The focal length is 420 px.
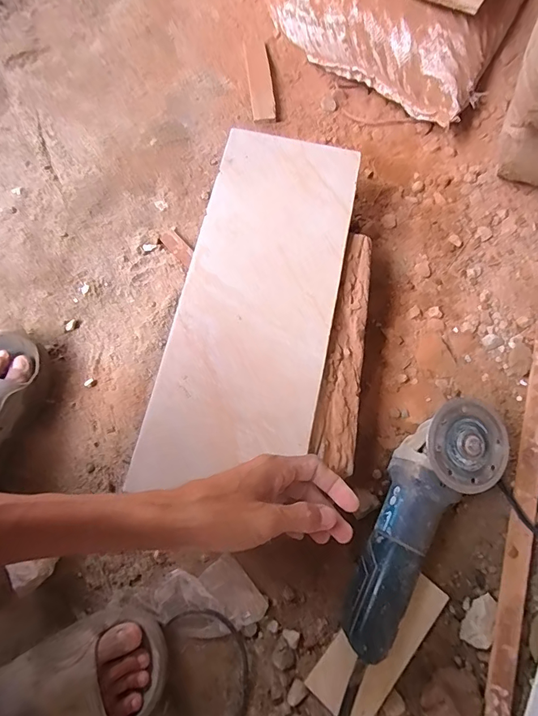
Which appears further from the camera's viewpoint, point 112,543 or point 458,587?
point 458,587

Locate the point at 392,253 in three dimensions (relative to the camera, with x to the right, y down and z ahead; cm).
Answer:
(18.8, -15.9, 63.6)

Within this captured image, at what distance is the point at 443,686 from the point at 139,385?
1.655 ft

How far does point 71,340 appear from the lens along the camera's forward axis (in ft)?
1.938

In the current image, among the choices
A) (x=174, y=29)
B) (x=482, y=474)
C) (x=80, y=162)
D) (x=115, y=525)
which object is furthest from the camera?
(x=174, y=29)

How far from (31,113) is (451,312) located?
785 mm

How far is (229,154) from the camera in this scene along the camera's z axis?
1.903 feet

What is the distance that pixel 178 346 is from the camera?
19.39 inches

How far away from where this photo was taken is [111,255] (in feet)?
2.083

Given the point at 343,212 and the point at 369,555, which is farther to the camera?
the point at 343,212

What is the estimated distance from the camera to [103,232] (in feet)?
2.125

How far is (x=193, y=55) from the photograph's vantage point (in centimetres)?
78.3

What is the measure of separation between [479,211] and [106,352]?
0.599 m

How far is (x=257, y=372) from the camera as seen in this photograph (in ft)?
1.604

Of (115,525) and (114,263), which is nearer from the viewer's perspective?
(115,525)

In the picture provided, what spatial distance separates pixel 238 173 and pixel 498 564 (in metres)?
0.596

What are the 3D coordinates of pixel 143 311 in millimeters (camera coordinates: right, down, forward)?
(-183, -67, 607)

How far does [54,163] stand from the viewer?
27.27 inches

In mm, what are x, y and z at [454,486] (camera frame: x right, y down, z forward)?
(198, 138, 445)

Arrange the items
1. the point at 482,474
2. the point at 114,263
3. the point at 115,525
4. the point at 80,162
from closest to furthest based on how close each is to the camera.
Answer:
the point at 115,525, the point at 482,474, the point at 114,263, the point at 80,162

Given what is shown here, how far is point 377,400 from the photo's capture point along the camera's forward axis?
22.01 inches

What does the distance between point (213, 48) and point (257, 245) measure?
1.681ft

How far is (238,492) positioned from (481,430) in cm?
28.4
